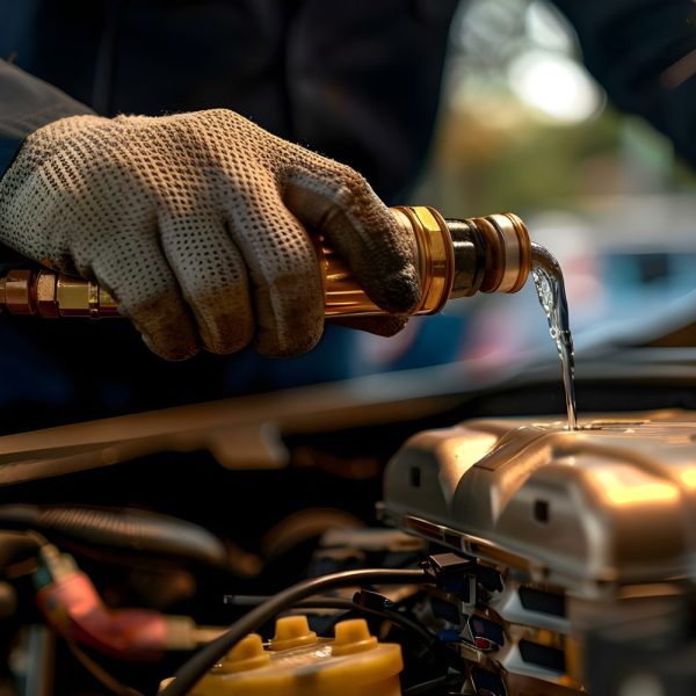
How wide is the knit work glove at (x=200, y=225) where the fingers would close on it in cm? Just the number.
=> 9.2
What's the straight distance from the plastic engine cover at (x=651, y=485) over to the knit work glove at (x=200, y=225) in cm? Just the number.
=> 19.5
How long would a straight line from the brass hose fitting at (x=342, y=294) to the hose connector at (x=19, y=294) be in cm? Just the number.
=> 12.0
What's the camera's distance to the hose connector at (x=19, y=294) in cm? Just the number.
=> 50.8
